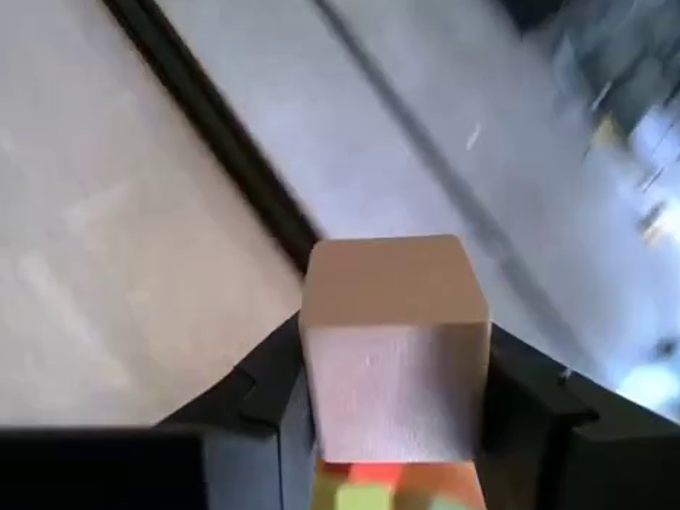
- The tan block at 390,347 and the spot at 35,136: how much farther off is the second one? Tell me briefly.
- About 17.9 cm further away.
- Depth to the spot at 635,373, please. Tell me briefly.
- It's about 206.5 cm away.
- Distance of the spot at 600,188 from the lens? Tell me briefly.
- It's roughly 238.1 cm from the lens.
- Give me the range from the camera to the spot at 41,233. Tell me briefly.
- Roughly 24.3 cm from the viewpoint.
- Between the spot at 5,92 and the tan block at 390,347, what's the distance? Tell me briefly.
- roughly 28.1 cm
